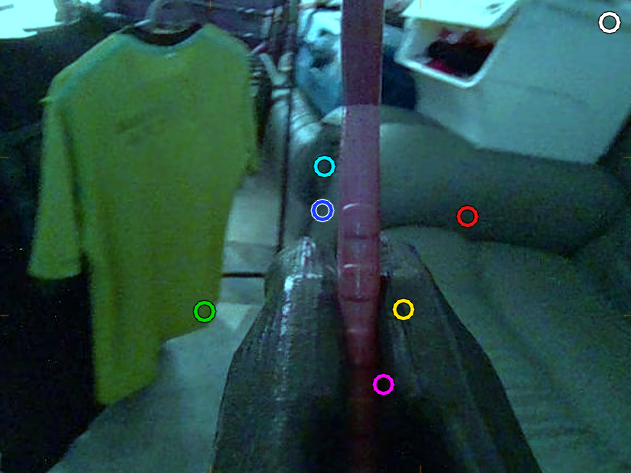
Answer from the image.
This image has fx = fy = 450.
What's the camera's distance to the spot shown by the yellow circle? 67 millimetres
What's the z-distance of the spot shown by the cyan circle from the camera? 1018 millimetres
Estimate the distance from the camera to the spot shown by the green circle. 928 millimetres
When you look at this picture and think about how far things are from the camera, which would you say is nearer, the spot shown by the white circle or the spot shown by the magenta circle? the spot shown by the magenta circle
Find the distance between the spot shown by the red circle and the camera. 858 millimetres
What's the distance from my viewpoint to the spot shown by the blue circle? 1037 millimetres
